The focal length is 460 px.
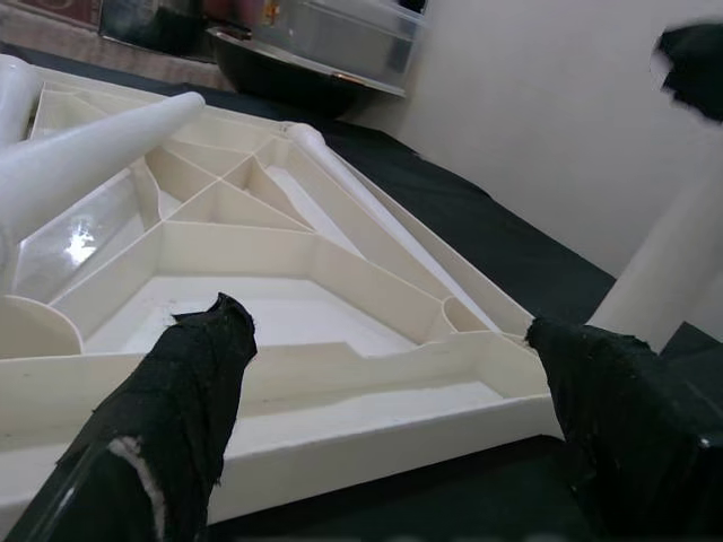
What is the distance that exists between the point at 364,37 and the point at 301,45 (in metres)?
0.124

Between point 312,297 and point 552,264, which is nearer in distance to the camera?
point 312,297

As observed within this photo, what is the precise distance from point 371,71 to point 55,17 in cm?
65.7

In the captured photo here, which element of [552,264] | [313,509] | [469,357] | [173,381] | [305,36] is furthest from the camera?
[305,36]

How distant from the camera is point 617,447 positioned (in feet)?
0.241

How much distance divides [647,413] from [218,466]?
6.8 centimetres

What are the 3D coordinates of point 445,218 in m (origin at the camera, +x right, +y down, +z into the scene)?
(0.093, -0.063, 0.541)

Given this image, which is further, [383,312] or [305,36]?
[305,36]

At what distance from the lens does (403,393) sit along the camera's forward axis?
227 millimetres

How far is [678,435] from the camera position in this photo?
0.063 m

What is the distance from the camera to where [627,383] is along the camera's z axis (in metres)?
0.072

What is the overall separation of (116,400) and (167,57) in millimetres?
1137

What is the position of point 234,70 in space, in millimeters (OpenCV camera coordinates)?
(-255, -390, 883)

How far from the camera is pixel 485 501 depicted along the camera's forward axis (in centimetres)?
18.5

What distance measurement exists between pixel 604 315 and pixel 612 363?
0.737 feet

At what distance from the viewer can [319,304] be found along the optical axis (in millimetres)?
280

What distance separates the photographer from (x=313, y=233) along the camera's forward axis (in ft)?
0.996

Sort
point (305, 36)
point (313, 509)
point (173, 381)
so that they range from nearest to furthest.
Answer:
point (173, 381) → point (313, 509) → point (305, 36)

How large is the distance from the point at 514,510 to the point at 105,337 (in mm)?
187

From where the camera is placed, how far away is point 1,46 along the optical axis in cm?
63.5

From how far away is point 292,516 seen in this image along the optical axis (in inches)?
6.09

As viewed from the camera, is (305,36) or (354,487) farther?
(305,36)

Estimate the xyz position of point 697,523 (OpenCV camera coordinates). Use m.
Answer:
(0.044, 0.033, 0.061)
